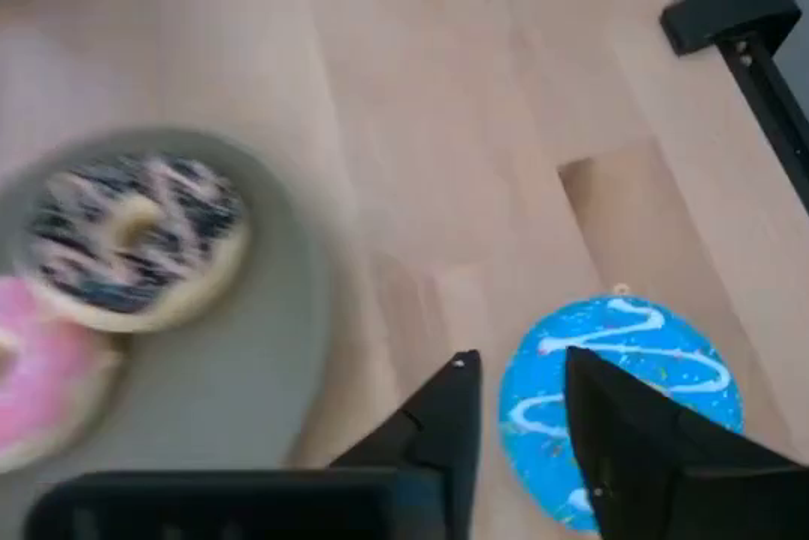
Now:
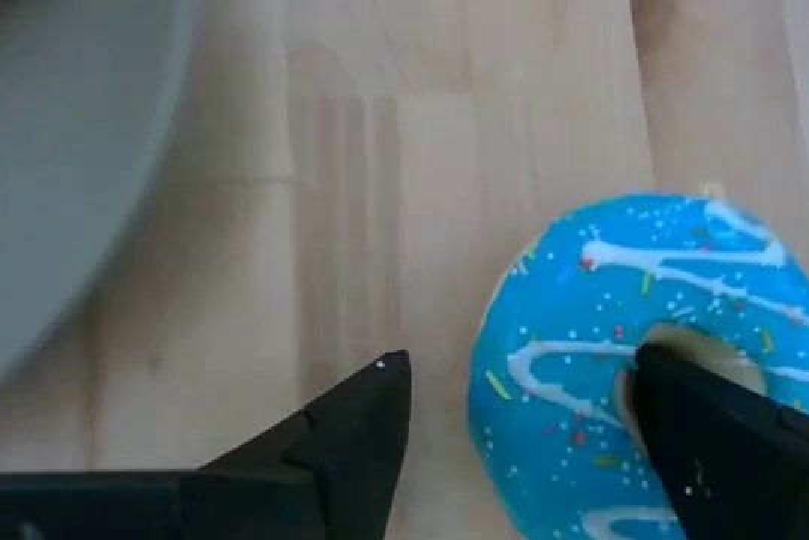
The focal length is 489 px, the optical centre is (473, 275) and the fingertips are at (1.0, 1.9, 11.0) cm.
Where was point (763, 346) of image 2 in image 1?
[660, 376]
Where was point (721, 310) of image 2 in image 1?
[628, 361]
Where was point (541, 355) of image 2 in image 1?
[527, 407]
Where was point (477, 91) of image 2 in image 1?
[480, 260]
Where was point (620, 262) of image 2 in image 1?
[561, 347]
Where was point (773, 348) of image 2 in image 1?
[667, 376]
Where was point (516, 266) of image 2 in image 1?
[509, 361]
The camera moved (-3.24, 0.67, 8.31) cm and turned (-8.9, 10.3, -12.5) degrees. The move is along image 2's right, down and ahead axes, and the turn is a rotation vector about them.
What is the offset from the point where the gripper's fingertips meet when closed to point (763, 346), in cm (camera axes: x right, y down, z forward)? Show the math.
Match in image 1: (660, 376)
Lens distortion: small
With the camera's turn undone = (660, 376) rotated by (8.9, -10.3, 12.5) degrees = (546, 322)
Parallax in x = 546 - 763 = -217 px
Pixels from centre = 546 - 473 = 73 px
Depth = (focal length · move right - pixels from centre · move ahead) / parallax = (489 · (-3.24) - 73 · 8.31) / (-217) = (-1584.36 - 606.63) / (-217) = -2190.99 / (-217) = 10.1 cm
Right of the camera = (x - centre x) · depth / focal length = (763 - 473) · 10.1 / 489 = 6.0 cm
Down from the camera = (y - centre y) · depth / focal length = (346 - 275) · 10.1 / 489 = 1.5 cm
From the fingertips = (right, down, depth) - fingertips = (6.0, 1.5, 10.1) - (1.0, 1.9, 11.0) = (5.0, -0.4, -0.9) cm
Between the fingers? no
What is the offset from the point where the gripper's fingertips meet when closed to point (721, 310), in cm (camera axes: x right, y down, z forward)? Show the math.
Match in image 1: (628, 361)
Lens distortion: small
With the camera's turn undone = (628, 361) rotated by (8.9, -10.3, 12.5) degrees = (521, 303)
Parallax in x = 521 - 721 = -200 px
Pixels from centre = 521 - 473 = 48 px
Depth = (focal length · move right - pixels from centre · move ahead) / parallax = (489 · (-3.24) - 48 · 8.31) / (-200) = (-1584.36 - 398.88) / (-200) = -1983.24 / (-200) = 9.9 cm
Right of the camera = (x - centre x) · depth / focal length = (721 - 473) · 9.9 / 489 = 5.0 cm
Down from the camera = (y - centre y) · depth / focal length = (310 - 275) · 9.9 / 489 = 0.7 cm
From the fingertips = (right, down, depth) - fingertips = (5.0, 0.7, 9.9) - (1.0, 1.9, 11.0) = (4.0, -1.2, -1.1) cm
Between the fingers? maybe
